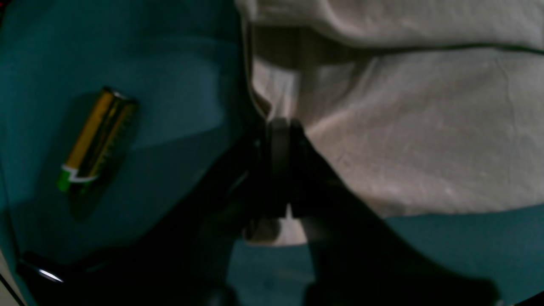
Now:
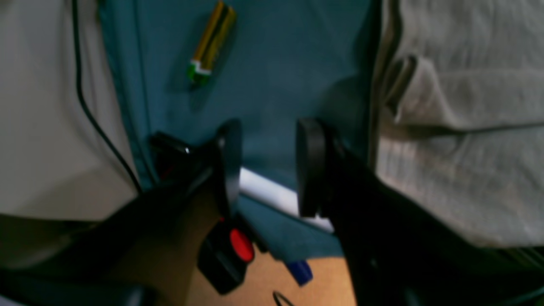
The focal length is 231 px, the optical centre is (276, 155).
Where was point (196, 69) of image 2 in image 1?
[71, 178]
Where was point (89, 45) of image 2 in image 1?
out of view
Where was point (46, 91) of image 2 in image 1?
out of view
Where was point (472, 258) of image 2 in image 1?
on the gripper
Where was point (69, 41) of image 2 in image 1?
out of view
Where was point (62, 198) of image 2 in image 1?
out of view
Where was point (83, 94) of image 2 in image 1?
out of view
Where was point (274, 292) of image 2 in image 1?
out of view
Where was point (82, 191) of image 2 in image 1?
out of view
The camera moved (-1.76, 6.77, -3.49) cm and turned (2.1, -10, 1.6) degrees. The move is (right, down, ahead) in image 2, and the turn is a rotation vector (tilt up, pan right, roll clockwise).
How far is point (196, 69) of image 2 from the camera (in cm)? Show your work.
In image 1: (71, 178)
Lens distortion: small
With the camera's turn undone = (71, 178) rotated by (-2.1, 10, -1.6) degrees = (134, 188)
Disparity in y = 188 - 69 = 119 px
Pixels from centre = 188 - 155 = 33 px
Depth = (focal length · move down - pixels from centre · move ahead) / disparity = (231 · 6.77 - 33 · (-3.49)) / 119 = (1563.87 - (-115.17)) / 119 = 1679.04 / 119 = 14.1 cm
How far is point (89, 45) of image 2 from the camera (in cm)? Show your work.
In image 1: out of view, so can't triangulate
Depth ≈ 16.2 cm
